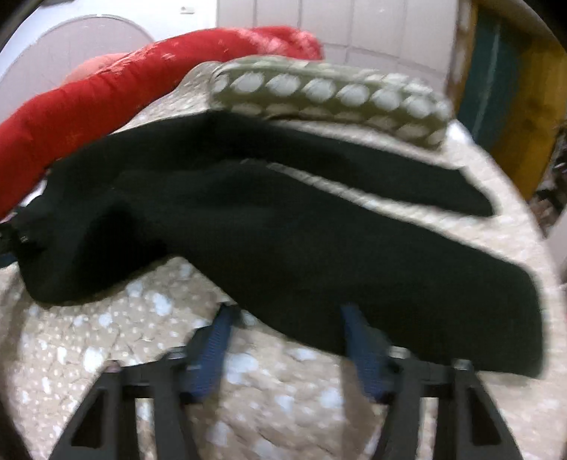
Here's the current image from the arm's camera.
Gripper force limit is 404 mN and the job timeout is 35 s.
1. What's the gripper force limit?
404 mN
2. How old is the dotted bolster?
Can't tell from a photo.
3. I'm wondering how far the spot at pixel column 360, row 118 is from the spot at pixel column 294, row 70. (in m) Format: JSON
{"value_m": 0.121}
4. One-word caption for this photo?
Trousers
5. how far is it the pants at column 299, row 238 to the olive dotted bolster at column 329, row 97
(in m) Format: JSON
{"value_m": 0.247}
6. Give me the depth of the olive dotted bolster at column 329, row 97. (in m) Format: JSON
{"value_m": 0.284}
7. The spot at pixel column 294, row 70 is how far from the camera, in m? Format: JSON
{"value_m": 0.279}
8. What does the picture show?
Dark pants lie spread on a light speckled surface, with a red cushion-like roll and an olive dotted bolster behind them and dark gripper fingers in front.
